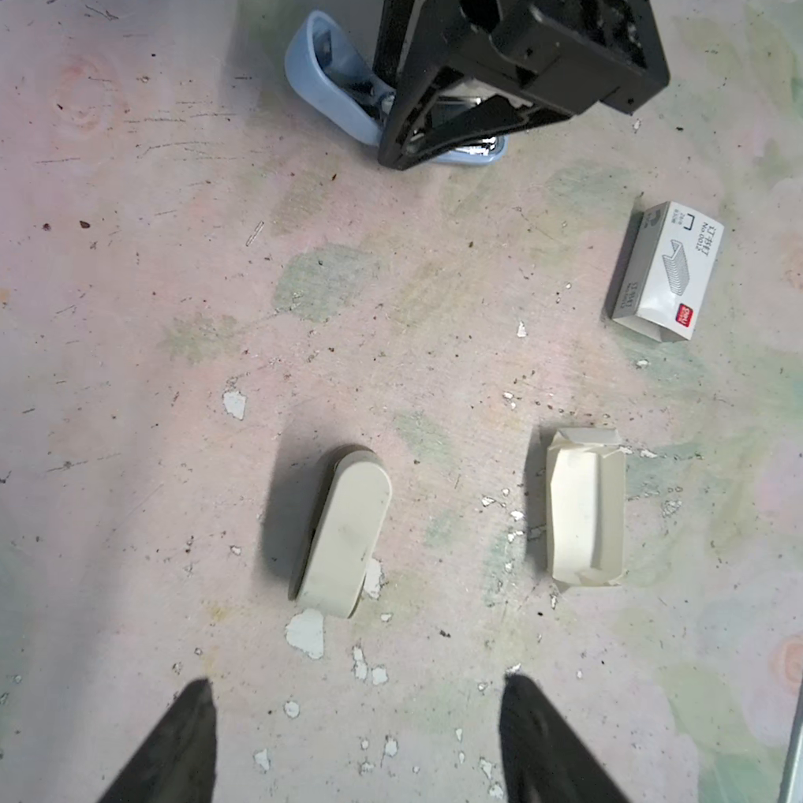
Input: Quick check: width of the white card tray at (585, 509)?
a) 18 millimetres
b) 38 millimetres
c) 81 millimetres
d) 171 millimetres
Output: b
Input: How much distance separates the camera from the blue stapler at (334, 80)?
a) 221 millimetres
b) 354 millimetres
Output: a
